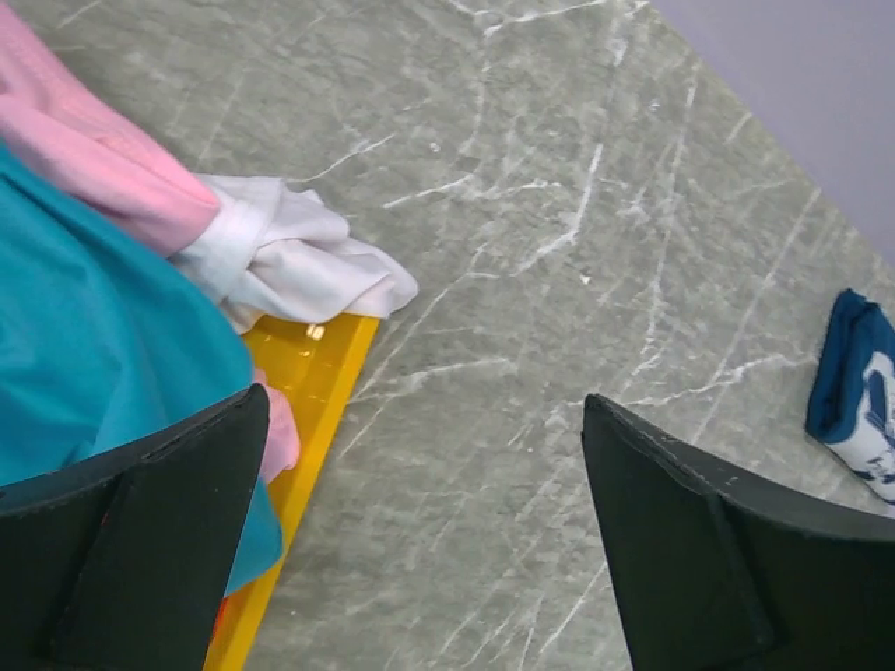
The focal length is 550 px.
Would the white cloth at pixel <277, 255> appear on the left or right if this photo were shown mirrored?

right

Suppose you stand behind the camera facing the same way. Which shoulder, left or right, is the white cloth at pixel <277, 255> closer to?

left

